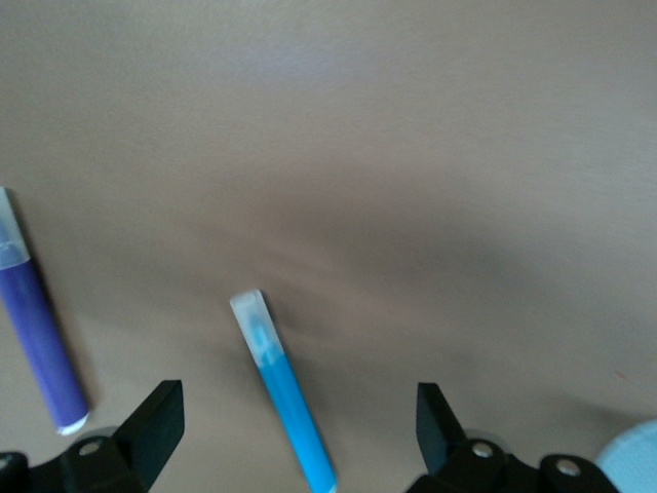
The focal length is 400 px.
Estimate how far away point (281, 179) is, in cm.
17.4
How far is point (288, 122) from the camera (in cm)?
16.6
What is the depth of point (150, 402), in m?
0.130
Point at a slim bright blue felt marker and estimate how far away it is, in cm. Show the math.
Position in the image: (282, 390)
Edges: (272, 399), (300, 388)
Span in the image = √((300 − 272)² + (399 − 388)²) = 30 px
True span ≈ 1.6 cm
Depth = focal length × true span ÷ span in the image = 400 × 1.6 ÷ 30 = 21.3 cm
